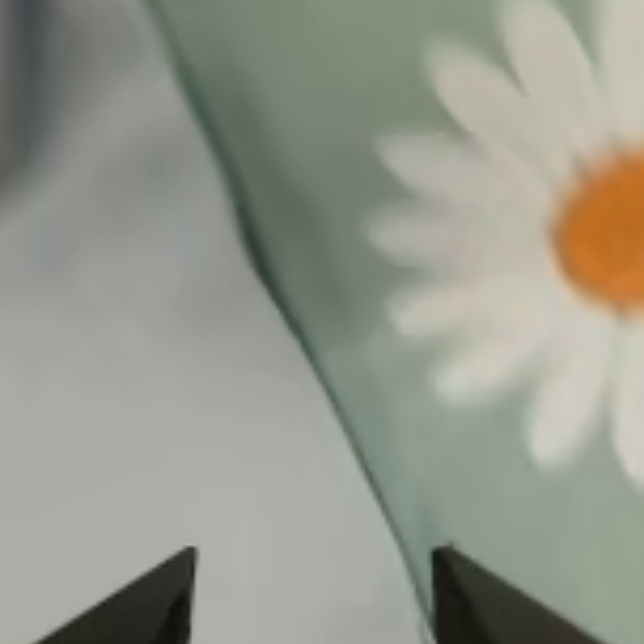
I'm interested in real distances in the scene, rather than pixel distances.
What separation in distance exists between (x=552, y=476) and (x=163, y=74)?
0.141m

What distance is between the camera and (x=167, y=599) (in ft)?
0.535

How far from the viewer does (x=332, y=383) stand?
258mm

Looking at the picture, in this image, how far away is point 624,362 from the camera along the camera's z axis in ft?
0.747

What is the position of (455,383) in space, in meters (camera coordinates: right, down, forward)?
(0.034, 0.016, 0.245)

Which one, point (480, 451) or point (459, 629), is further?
point (480, 451)

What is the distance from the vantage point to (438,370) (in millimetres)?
246

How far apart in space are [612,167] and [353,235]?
63 mm

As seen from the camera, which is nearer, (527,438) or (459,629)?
(459,629)

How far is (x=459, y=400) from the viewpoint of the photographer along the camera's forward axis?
0.246 m

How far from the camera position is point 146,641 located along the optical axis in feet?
0.490

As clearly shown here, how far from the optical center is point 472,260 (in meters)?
0.233

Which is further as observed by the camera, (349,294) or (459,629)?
(349,294)

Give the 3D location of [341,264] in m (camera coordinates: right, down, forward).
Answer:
(0.005, -0.014, 0.246)

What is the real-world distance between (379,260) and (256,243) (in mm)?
33

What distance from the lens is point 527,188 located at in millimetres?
223

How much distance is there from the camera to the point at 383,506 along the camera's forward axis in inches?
10.46

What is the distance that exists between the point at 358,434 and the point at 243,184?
0.237ft

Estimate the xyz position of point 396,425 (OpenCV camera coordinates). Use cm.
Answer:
(2.0, 2.7, 25.5)

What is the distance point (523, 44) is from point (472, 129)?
0.068ft

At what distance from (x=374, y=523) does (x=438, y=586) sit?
0.277ft
